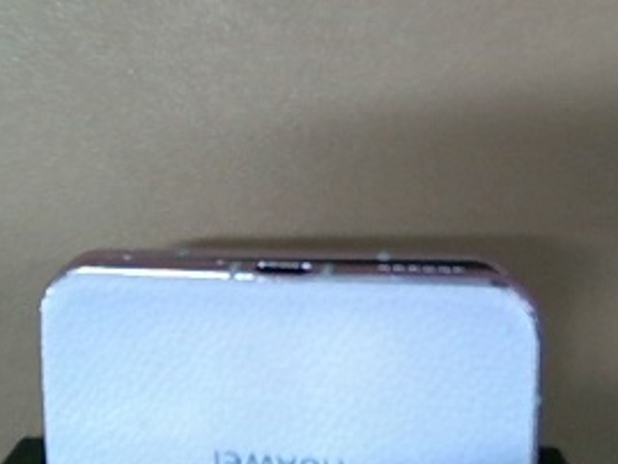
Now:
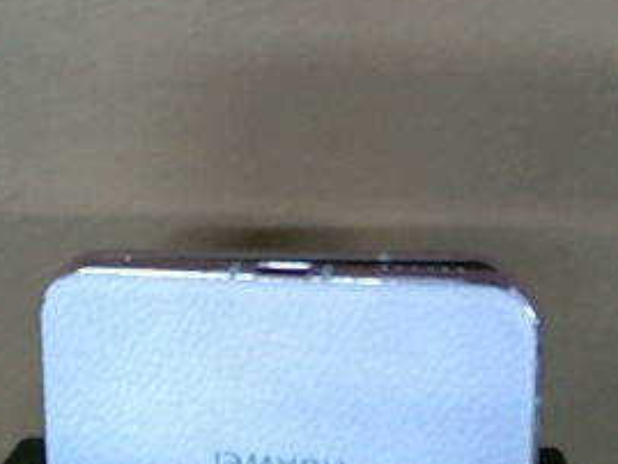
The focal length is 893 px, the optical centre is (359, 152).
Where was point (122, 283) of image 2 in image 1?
moved
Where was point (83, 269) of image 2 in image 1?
moved
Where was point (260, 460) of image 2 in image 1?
moved
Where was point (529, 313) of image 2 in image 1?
moved
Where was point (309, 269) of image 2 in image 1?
moved
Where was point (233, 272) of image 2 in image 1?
moved
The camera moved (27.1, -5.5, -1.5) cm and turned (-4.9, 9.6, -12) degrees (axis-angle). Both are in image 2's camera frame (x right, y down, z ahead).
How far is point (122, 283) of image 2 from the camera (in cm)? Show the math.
Match in image 1: it moved, so can't triangulate
Depth by eye ≈ 13.4 cm
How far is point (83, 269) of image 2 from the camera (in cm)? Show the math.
Match in image 1: it moved, so can't triangulate
Depth by eye ≈ 13.6 cm
